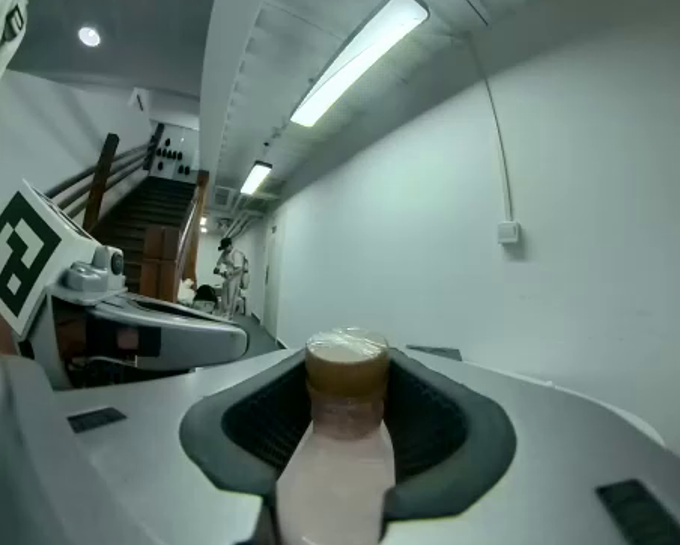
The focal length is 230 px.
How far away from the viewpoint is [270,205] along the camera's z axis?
15.170ft

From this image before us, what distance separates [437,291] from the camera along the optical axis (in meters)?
1.18

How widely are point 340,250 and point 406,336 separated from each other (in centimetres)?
101.8

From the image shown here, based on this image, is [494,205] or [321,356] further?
[494,205]

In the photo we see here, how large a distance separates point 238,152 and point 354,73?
2.43 meters

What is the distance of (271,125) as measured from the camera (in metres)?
2.18

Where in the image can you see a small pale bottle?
[336, 464]

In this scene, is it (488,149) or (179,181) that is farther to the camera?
(179,181)

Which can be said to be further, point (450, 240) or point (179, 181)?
point (179, 181)

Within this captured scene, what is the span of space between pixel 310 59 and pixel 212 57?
0.71 meters

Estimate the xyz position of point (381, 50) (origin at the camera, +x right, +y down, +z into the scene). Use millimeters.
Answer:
(204, -1120, 828)

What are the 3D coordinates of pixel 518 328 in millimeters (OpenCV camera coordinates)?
(744, 258, 807)

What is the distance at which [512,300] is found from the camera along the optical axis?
0.84 meters

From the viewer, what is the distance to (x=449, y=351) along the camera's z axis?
36.78 inches

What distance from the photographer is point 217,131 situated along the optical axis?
193.3 cm

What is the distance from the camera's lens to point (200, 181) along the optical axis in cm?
293.5

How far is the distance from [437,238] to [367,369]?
1.24 metres

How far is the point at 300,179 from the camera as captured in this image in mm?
3145
